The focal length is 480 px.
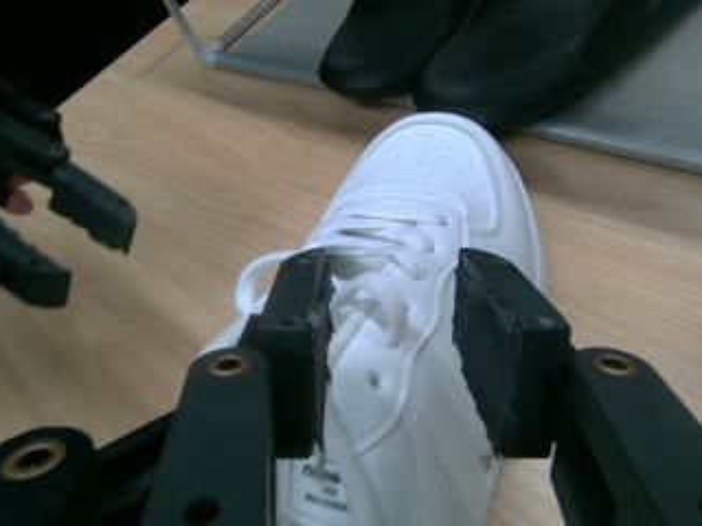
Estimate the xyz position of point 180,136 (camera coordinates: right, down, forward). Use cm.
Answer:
(-14.3, -10.7, 40.3)

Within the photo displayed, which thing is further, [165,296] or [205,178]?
[205,178]

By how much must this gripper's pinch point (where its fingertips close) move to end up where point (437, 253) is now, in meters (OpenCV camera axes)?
(0.021, -0.010, 0.056)

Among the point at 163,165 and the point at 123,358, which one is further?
the point at 163,165

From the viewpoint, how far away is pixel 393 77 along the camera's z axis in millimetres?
305

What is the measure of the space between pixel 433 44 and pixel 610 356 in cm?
28.2

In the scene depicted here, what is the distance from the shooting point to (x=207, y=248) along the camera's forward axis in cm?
31.4

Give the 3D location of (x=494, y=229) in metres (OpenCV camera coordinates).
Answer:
(0.056, -0.013, 0.186)

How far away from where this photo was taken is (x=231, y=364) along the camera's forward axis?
7.1 cm

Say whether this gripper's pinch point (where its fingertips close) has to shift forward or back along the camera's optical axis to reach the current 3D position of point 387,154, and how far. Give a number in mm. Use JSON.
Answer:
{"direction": "forward", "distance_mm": 107}

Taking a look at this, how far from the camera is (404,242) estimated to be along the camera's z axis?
0.558 ft

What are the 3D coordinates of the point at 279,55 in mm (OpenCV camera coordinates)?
(-63, -183, 420)

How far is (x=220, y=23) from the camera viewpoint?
510 millimetres

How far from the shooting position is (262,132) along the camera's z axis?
1.212ft

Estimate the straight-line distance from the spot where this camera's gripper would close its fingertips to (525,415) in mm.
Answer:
44

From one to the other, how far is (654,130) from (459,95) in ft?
0.34

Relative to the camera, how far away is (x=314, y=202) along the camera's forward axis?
307 millimetres

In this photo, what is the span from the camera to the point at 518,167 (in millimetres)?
272

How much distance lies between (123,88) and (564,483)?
0.54 meters

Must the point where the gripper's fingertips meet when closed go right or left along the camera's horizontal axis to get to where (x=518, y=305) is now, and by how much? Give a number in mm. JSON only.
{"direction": "right", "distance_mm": 18}

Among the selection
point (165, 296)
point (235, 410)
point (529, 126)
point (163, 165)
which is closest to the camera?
point (235, 410)

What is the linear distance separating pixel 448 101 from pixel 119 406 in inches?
9.83

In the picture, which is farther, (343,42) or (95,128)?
(95,128)

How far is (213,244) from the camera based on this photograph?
31.4 cm

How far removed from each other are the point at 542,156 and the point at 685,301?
109 millimetres

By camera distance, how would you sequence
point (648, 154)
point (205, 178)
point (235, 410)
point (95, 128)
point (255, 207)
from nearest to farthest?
1. point (235, 410)
2. point (648, 154)
3. point (255, 207)
4. point (205, 178)
5. point (95, 128)

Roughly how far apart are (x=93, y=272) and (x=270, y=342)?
31.2 cm
